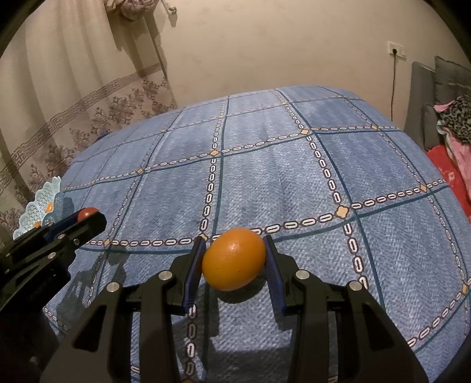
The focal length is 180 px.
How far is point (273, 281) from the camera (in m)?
0.08
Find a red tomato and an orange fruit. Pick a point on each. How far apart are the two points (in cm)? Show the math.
Red tomato: at (85, 211), depth ≈ 12.2 cm
Orange fruit: at (234, 258), depth ≈ 9.6 cm
Gap in the image plane ≈ 13.5 cm
Depth gap = 12.2 − 9.6 = 2.6 cm
Distance = √(gap in the image plane² + depth gap²) = √(13.5² + 2.6²) = 13.7 cm
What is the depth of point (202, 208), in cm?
18.2
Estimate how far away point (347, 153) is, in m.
0.18
